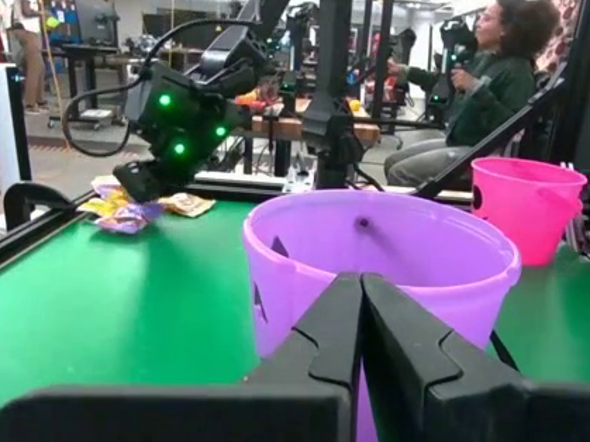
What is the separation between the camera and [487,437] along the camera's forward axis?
4.3 centimetres

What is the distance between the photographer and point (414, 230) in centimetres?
36.8

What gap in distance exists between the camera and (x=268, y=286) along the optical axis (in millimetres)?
263

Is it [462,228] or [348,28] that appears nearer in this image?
[462,228]

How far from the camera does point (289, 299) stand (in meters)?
0.251

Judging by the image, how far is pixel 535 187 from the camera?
51.4 centimetres

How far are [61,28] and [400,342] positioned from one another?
5070mm

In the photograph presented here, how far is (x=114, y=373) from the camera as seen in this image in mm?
364

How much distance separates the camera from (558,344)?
1.375 feet

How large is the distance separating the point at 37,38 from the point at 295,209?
14.559 feet

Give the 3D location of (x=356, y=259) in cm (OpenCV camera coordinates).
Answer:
(5.3, 3.3, 38.7)

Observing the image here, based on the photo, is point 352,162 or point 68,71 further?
point 68,71

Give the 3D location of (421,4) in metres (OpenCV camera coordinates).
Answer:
(1.085, -1.850, 3.807)

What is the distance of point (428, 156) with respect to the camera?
2.189 meters

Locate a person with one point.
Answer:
(489, 58)

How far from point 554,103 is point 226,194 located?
0.564 m

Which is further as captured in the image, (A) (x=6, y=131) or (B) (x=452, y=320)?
(A) (x=6, y=131)

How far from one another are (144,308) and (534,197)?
451 mm
